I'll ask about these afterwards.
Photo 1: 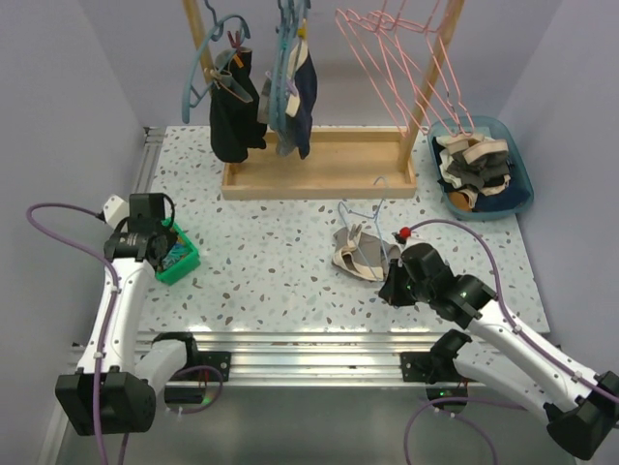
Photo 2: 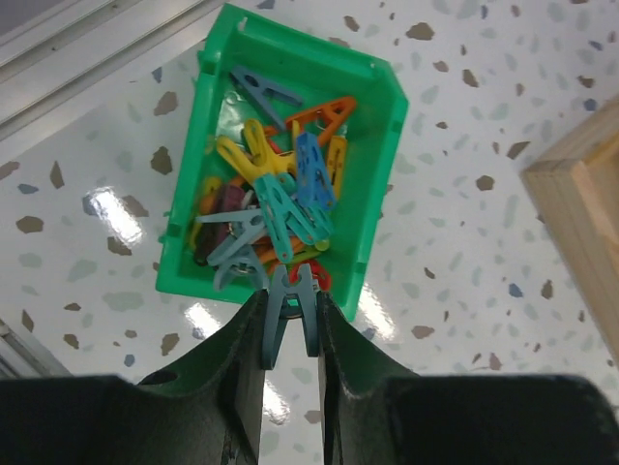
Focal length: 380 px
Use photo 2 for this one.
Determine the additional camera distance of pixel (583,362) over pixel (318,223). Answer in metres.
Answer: around 0.131 meters
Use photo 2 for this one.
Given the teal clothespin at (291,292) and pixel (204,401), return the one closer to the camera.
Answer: pixel (204,401)
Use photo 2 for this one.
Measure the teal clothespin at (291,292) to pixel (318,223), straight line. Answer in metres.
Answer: around 0.126 meters
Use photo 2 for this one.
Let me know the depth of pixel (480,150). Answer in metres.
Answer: around 0.334 meters
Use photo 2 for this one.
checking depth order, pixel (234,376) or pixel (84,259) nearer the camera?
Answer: pixel (234,376)
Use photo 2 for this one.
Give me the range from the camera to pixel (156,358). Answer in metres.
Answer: around 0.288 meters
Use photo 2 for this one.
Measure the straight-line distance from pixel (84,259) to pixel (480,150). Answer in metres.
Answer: around 0.332 meters
